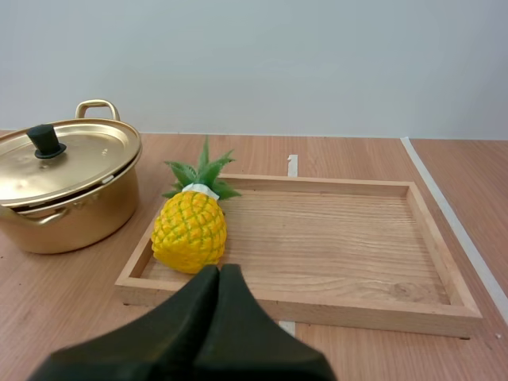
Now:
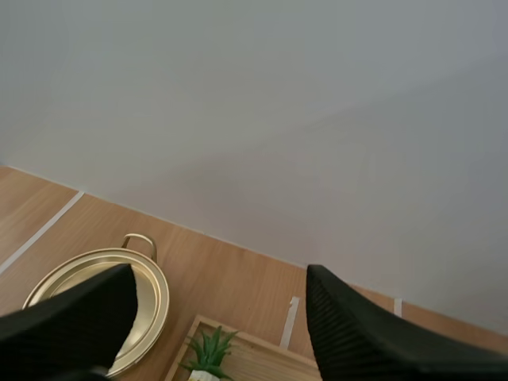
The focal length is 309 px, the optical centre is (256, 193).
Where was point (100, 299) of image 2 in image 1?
on the gripper
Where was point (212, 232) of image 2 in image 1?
[186, 127]
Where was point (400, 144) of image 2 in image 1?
out of view
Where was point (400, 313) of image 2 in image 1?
[411, 146]
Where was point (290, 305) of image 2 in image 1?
[289, 160]
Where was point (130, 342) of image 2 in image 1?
[96, 173]
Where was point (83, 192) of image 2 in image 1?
hidden
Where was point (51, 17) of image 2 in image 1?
out of view
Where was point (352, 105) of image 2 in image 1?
out of view
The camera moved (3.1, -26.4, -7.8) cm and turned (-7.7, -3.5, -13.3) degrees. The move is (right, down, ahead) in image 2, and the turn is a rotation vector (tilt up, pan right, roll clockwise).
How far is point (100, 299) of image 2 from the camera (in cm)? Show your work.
Match in image 1: it moves with the camera, so can't triangulate
Estimated depth ≈ 9.1 cm
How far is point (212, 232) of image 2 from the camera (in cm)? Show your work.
Match in image 1: (186, 127)
Lens distortion: small
Without the rotation = (186, 127) rotated by (7.7, 3.5, 13.3) degrees = (225, 70)
Shift in y = 70 − 232 = -162 px
Pixels from centre = 70 − 193 = -123 px
Depth = (focal length × move down − pixels from centre × move ahead) / shift = (309 × (-26.4) − (-123) × (-7.8)) / (-162) = (-8157.6 − 959.4) / (-162) = -9117 / (-162) = 56.3 cm
